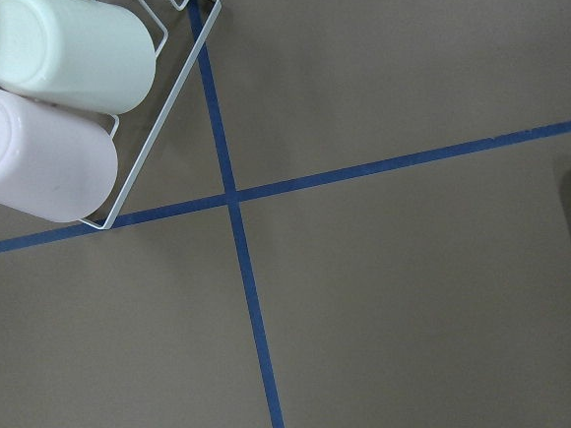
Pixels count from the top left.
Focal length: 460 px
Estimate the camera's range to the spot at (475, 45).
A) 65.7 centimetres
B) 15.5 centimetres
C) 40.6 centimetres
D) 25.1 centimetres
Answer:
C
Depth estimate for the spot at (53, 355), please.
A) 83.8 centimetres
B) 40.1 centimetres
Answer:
B
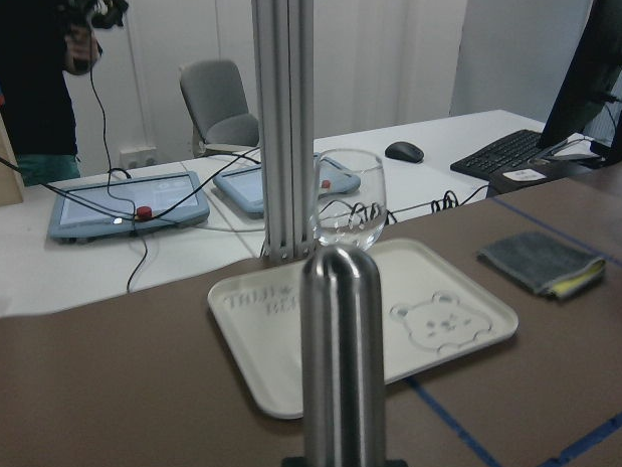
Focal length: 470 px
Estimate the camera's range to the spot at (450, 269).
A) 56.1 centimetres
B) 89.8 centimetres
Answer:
A
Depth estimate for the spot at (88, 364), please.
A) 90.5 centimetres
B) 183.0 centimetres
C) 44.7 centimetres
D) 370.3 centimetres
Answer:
C
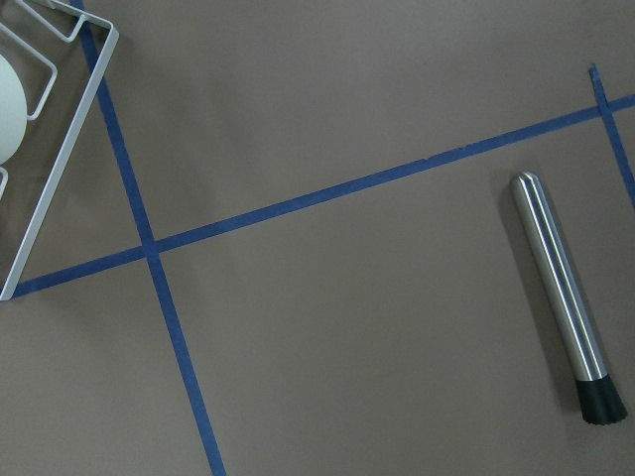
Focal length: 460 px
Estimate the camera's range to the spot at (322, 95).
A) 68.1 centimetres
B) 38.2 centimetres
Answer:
B
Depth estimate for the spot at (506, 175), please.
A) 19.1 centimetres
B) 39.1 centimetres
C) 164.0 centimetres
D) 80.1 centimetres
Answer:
B
